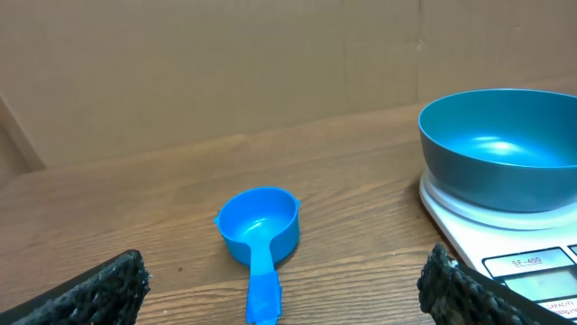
What side-to-side motion aligns the claw with the white scale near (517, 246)?
A: right: 20.0 cm
B: left: 20.0 cm
A
The white scale: how far in front of the fingers, along the direction the hand points?
A: 5.8 cm
B: 2.7 cm
C: 12.6 cm
D: 1.3 cm
C
Gripper tips nearest to the bright blue bowl near (499, 132) or the small blue scoop?
A: the bright blue bowl
B: the small blue scoop
B
